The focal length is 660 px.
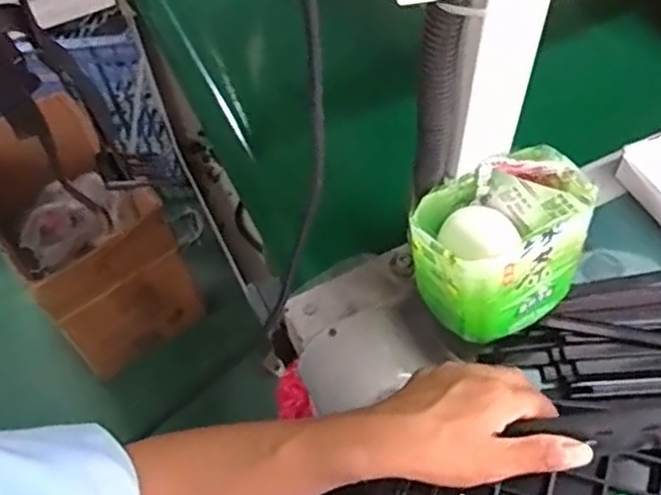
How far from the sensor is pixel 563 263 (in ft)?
1.386

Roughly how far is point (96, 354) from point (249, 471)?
925 millimetres

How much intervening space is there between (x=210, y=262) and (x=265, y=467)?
116.6 centimetres

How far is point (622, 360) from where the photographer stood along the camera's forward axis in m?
0.472

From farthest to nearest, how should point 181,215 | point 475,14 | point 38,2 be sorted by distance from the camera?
point 181,215 → point 38,2 → point 475,14

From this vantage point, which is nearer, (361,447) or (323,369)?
(361,447)

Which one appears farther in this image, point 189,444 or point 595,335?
point 595,335

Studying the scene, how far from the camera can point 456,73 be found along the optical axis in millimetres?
361

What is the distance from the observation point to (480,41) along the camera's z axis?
340mm

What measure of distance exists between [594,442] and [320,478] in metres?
0.160

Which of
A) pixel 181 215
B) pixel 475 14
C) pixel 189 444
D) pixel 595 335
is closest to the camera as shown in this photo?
pixel 475 14

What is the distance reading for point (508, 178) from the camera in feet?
1.378

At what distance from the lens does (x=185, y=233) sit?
1.555 m

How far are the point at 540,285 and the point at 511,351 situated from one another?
78 mm

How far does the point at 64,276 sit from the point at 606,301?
82.2cm

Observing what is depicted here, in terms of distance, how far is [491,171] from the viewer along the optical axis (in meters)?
0.427

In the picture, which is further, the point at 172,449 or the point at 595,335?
the point at 595,335

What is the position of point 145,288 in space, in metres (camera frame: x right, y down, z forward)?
(-0.333, 0.074, 1.177)

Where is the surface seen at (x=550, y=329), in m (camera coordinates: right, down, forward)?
(0.164, 0.061, 0.494)

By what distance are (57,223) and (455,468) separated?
1109mm

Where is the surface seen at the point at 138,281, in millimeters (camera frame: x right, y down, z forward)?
(-342, 60, 1161)

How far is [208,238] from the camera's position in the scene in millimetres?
1543

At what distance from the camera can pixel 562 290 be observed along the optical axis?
0.449m
